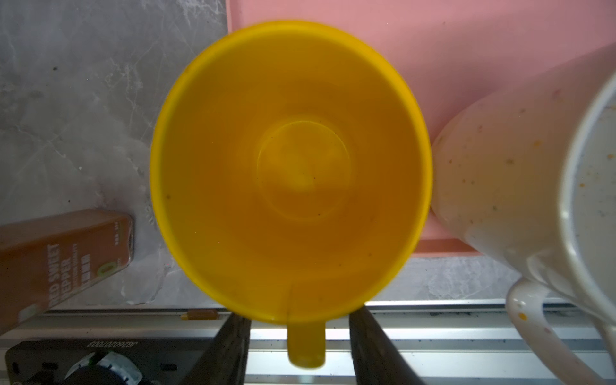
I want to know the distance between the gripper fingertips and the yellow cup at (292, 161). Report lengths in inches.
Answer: 3.2 in
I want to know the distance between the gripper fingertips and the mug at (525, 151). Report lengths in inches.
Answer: 3.9 in
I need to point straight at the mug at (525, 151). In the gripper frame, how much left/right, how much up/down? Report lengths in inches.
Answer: 2.9 in right and 2.6 in up
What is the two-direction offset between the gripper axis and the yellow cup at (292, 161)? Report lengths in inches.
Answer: 0.1 in left and 1.6 in up
